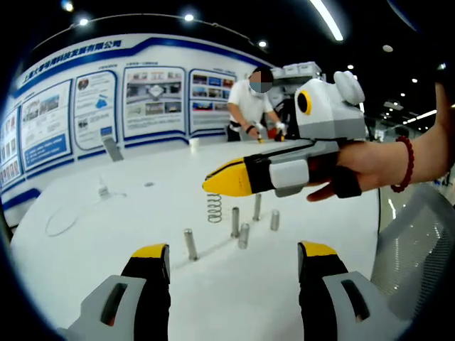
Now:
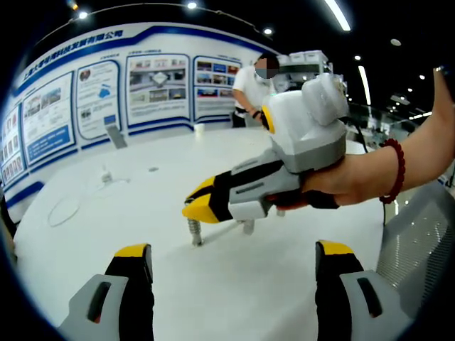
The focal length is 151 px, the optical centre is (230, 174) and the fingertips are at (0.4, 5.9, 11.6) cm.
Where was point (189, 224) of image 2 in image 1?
[185, 239]
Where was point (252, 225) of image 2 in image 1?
[247, 241]
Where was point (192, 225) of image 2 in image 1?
[188, 240]
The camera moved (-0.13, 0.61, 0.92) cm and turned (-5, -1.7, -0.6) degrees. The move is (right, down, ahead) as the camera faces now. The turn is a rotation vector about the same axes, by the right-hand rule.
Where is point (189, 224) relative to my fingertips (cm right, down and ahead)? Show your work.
Match in image 1: (185, 239)
Lens distortion: small
With the camera's turn undone = (185, 239) rotated by (5, 1.7, 0.6) degrees = (191, 223)
Disparity in x = 191 − 189 = 2 px, too small to triangulate
Estimated depth ≈ 18.2 cm
Right of the camera ≈ -5.4 cm
Down from the camera ≈ 6.6 cm
From the fingertips = (right, down, depth) − fingertips = (-5.4, 6.6, 18.2) − (0.4, 5.9, 11.6) = (-5.8, 0.7, 6.6) cm
Would closing now pinch that exact spot? no
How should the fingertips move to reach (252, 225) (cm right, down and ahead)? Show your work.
Match in image 1: (247, 241)
Lens distortion: small
With the camera's turn undone = (247, 241) rotated by (5, 1.7, 0.6) degrees = (250, 226)
Disparity in x = 250 − 252 = -2 px, too small to triangulate
Estimated depth ≈ 23.5 cm
Right of the camera ≈ 3.6 cm
Down from the camera ≈ 8.5 cm
From the fingertips = (right, down, depth) − fingertips = (3.6, 8.5, 23.5) − (0.4, 5.9, 11.6) = (3.2, 2.6, 11.9) cm
Would closing now pinch that exact spot? no
